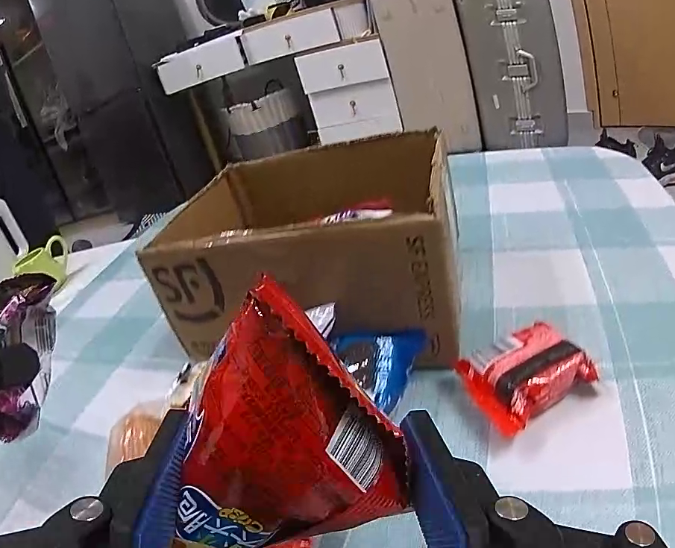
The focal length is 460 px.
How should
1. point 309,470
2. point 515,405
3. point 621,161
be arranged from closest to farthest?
point 309,470 → point 515,405 → point 621,161

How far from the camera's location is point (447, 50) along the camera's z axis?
1507 mm

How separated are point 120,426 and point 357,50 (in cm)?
165.8

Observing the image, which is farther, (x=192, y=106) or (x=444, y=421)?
(x=192, y=106)

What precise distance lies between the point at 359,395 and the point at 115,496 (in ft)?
0.19

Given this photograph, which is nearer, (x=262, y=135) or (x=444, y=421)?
(x=444, y=421)

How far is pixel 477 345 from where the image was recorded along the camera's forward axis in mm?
282

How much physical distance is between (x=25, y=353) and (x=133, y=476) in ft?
0.45

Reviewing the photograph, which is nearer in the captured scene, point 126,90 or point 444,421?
point 444,421

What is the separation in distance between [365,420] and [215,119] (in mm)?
2231

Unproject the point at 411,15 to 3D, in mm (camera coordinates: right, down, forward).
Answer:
(283, -941, 1462)

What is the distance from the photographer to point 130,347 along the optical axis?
384 mm

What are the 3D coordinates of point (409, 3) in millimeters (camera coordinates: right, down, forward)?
(275, -980, 1438)

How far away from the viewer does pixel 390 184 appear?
370 millimetres

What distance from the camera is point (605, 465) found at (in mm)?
183

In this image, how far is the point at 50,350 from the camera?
0.624 ft

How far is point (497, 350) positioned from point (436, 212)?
0.272ft

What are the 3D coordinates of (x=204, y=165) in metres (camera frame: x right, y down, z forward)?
(-0.654, -0.549, 2.184)

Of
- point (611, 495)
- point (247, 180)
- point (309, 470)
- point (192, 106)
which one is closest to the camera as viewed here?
point (309, 470)

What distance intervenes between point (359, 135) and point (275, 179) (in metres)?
1.49

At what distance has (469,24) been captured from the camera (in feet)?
4.67

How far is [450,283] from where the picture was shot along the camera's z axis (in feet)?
0.78

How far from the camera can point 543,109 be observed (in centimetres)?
149.9
